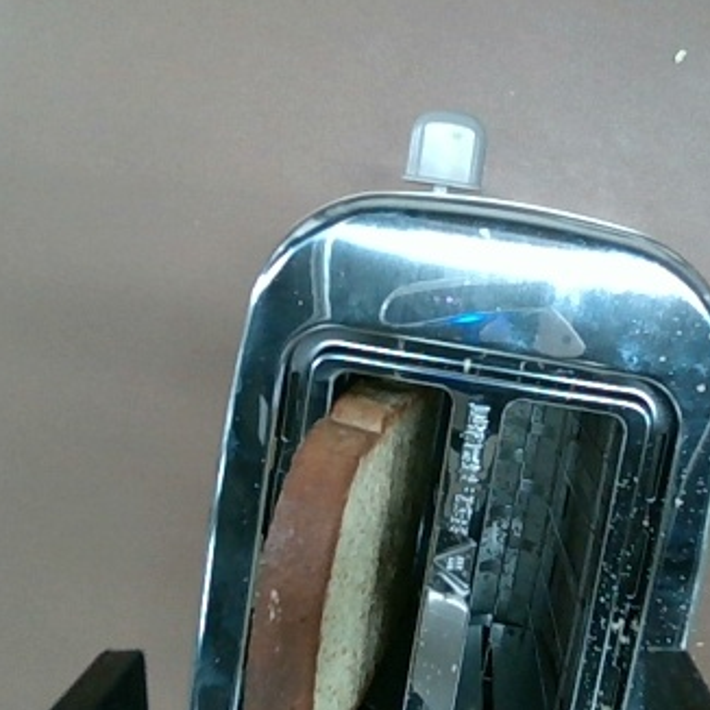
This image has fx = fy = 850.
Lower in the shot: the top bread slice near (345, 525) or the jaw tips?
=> The jaw tips.
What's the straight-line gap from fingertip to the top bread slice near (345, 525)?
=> About 60 mm.
